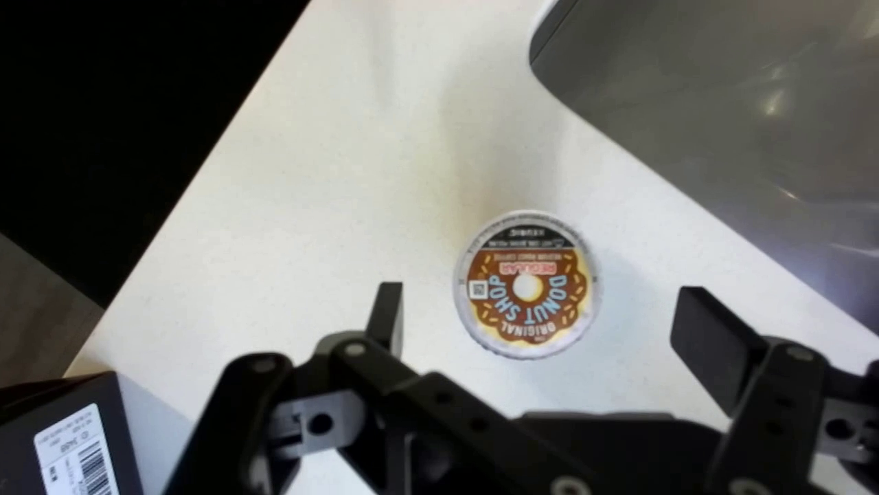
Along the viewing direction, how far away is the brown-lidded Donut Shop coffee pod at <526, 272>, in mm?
Looks like 163 mm.

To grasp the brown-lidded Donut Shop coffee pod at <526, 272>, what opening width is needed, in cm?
About 4.7 cm, judging by the image.

